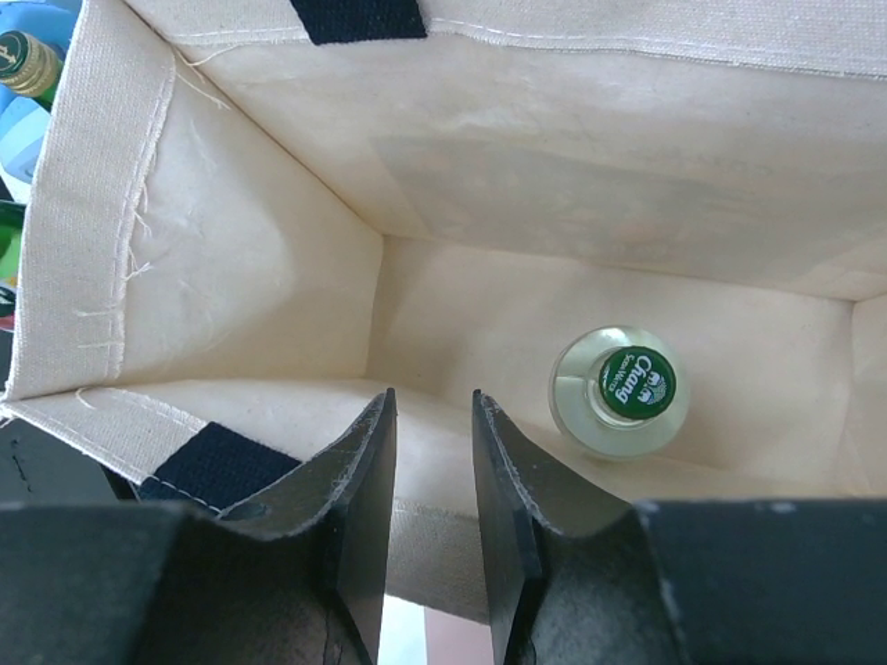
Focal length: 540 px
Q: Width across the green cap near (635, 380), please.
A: 2.7 centimetres
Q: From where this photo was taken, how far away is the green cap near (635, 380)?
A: 19.8 centimetres
